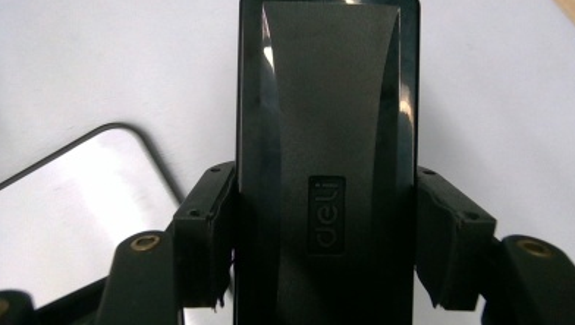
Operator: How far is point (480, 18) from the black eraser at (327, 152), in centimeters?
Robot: 17.5 centimeters or so.
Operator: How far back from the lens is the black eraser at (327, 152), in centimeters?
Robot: It's 7.7 centimeters away.
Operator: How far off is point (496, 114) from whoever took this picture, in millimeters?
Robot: Roughly 179 millimeters from the viewpoint.
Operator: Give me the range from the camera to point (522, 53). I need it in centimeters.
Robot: The camera is 18.6 centimeters from point (522, 53).
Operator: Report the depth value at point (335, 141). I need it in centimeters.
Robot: I'd say 7.7 centimeters.
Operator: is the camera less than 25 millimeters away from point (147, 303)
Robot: No
